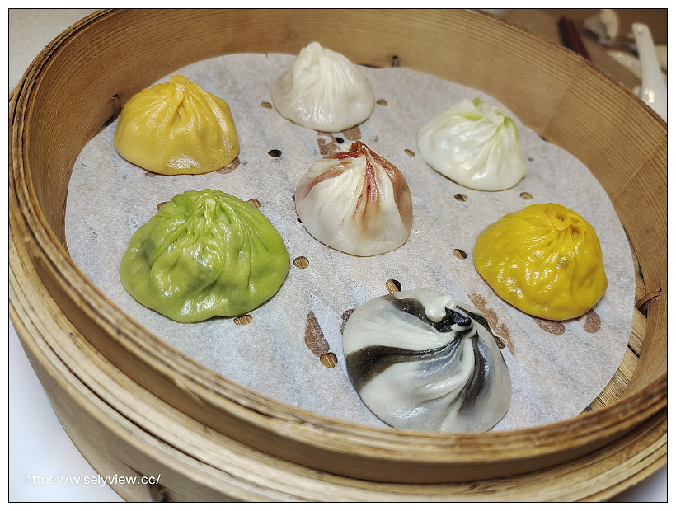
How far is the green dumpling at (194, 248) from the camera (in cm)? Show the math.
Endpoints: (120, 260), (289, 260)
Physical span: about 5.3 cm
Apparent span = 289 - 120 = 169 px
Focal length: about 490 px
Depth = focal length * physical span / apparent span = 490 * 5.3 / 169 = 15.4 cm
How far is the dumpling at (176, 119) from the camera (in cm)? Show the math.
Endpoints: (113, 137), (238, 138)
Physical span: about 5.0 cm
Apparent span = sqrt((238 - 113)^2 + (138 - 137)^2) = 125 px
Depth = focal length * physical span / apparent span = 490 * 5.0 / 125 = 19.6 cm
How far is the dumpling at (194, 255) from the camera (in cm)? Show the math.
Endpoints: (120, 258), (290, 258)
Physical span: about 5.3 cm
Apparent span = 290 - 120 = 170 px
Depth = focal length * physical span / apparent span = 490 * 5.3 / 170 = 15.3 cm
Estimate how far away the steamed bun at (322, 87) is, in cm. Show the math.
Endpoints: (293, 61), (367, 120)
Physical span: about 4.5 cm
Apparent span = sqrt((367 - 293)^2 + (120 - 61)^2) = 95 px
Depth = focal length * physical span / apparent span = 490 * 4.5 / 95 = 23.2 cm
